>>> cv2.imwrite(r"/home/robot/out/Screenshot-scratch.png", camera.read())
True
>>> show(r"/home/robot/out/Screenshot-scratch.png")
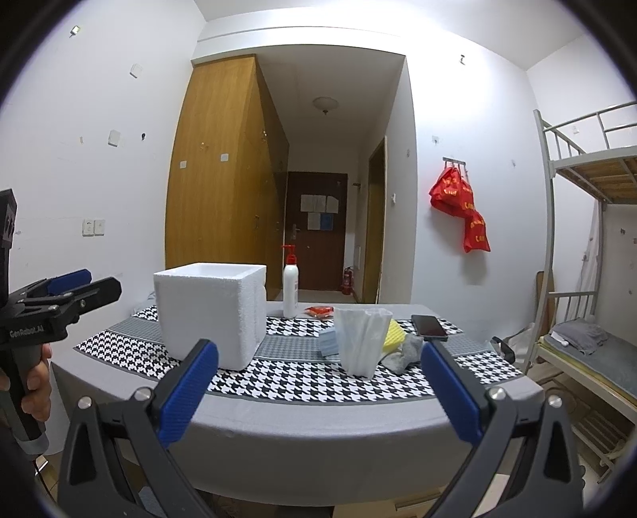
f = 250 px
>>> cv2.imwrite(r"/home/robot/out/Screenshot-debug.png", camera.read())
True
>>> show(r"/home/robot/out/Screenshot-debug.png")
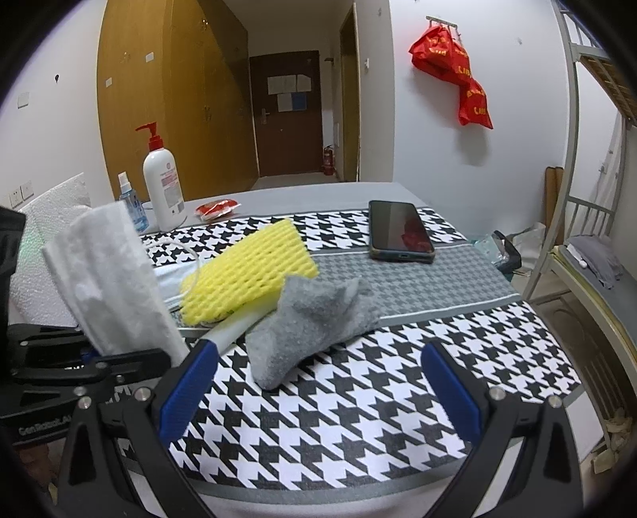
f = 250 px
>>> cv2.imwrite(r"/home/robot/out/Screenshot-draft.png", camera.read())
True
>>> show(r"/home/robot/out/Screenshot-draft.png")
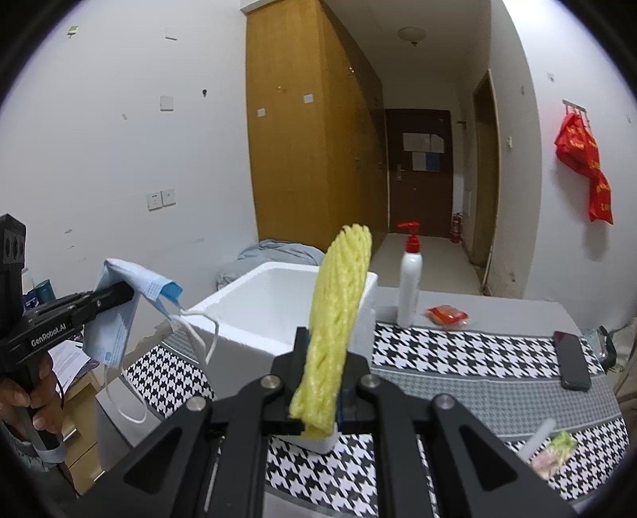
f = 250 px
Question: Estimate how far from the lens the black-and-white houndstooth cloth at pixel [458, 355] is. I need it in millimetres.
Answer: approximately 357 mm

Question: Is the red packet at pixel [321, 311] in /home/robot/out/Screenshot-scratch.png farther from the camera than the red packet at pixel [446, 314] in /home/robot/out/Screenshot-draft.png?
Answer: yep

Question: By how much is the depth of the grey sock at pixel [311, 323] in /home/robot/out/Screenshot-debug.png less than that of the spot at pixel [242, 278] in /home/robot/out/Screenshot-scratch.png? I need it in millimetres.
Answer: 218 mm

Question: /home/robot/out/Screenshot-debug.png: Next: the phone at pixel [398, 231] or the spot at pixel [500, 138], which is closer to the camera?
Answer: the phone at pixel [398, 231]

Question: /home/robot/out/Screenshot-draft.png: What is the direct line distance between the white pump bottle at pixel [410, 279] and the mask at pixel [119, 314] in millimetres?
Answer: approximately 418 mm

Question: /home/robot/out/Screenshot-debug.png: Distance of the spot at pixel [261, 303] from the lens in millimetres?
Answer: approximately 183 mm

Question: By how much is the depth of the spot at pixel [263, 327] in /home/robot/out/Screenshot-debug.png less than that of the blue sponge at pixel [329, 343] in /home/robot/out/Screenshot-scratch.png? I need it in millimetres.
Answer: 263 mm

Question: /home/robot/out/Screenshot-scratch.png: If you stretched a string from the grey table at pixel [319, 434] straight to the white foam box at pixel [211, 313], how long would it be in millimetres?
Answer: approximately 243 mm

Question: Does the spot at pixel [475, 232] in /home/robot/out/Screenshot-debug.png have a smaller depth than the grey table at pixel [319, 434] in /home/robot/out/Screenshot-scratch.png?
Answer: nope

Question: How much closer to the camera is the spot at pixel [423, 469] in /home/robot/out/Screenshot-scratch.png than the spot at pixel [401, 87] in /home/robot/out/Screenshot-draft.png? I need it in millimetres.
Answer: 2605 mm

